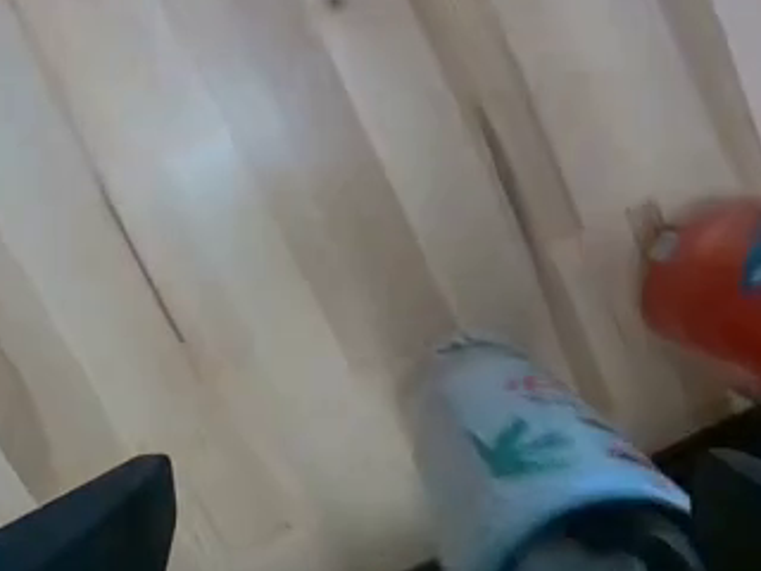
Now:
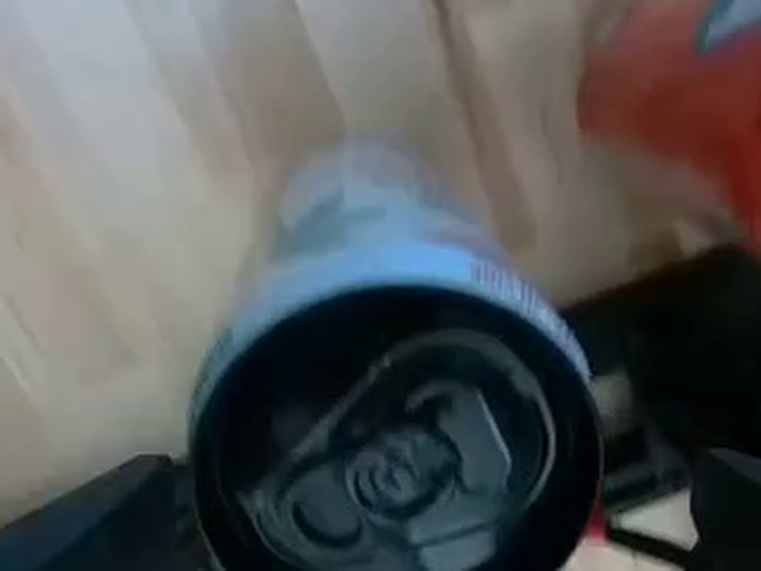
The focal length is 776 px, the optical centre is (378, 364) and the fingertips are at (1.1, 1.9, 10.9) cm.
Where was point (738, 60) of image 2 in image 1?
out of view
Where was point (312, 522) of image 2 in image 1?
out of view
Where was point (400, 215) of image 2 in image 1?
[580, 437]
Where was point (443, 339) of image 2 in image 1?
[633, 531]
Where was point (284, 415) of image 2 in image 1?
out of view
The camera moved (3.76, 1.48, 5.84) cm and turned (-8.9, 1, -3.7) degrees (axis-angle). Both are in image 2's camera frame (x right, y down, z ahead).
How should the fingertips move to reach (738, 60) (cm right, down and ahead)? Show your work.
Same point in image 1: out of view, so can't triangulate
Estimated depth ~ 14.3 cm
Right of the camera = (x - centre x) * depth / focal length = (738 - 378) * 14.3 / 776 = 6.6 cm
Down from the camera = (y - centre y) * depth / focal length = (60 - 364) * 14.3 / 776 = -5.6 cm
Offset = (right, down, depth) - fingertips = (6.6, -5.6, 14.3) - (1.1, 1.9, 10.9) = (5.5, -7.5, 3.4) cm
Would the fingertips close on that exact spot? no
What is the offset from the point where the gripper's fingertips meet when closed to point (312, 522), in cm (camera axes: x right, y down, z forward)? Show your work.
Same point in image 1: out of view, so can't triangulate
Estimated depth ~ 10.6 cm
Right of the camera = (x - centre x) * depth / focal length = (312 - 378) * 10.6 / 776 = -0.9 cm
Down from the camera = (y - centre y) * depth / focal length = (522 - 364) * 10.6 / 776 = 2.2 cm
Offset = (right, down, depth) - fingertips = (-0.9, 2.2, 10.6) - (1.1, 1.9, 10.9) = (-2.0, 0.3, -0.3) cm
Would the fingertips close on that exact spot? yes
